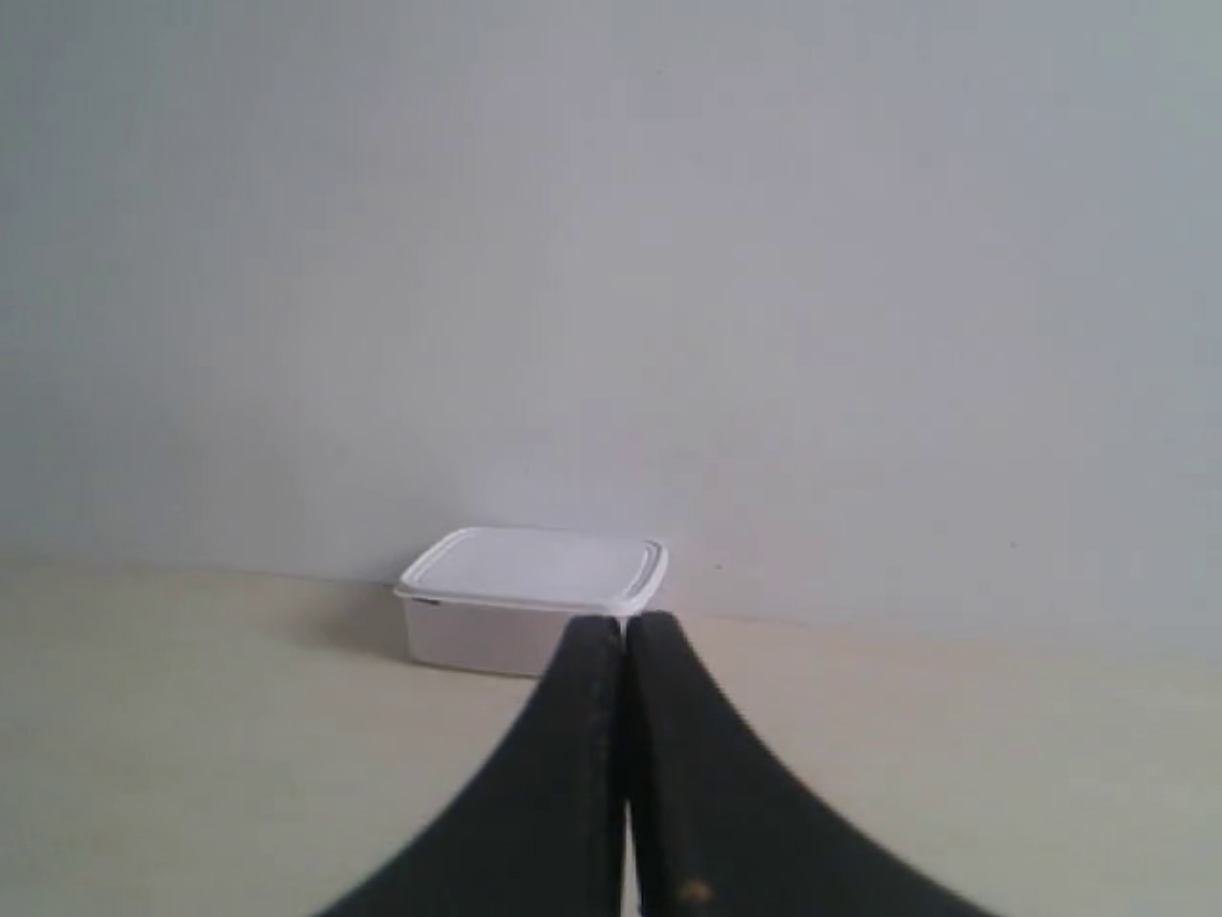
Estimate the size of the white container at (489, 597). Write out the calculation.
Physical size ≈ 17.7 cm
Edges: (396, 591), (639, 610)
Size in the image = √((639 − 396)² + (610 − 591)²) = 244 px
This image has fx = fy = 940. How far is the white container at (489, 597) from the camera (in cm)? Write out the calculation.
Depth = focal length × physical size ÷ size in the image = 940 × 17.7 ÷ 244 = 68.2 cm
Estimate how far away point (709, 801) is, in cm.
7.5
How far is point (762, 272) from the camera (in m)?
0.672
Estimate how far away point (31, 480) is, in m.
0.892
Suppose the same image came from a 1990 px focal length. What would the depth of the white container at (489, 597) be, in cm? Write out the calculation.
Depth = focal length × physical size ÷ size in the image = 1990 × 17.7 ÷ 244 = 144.4 cm
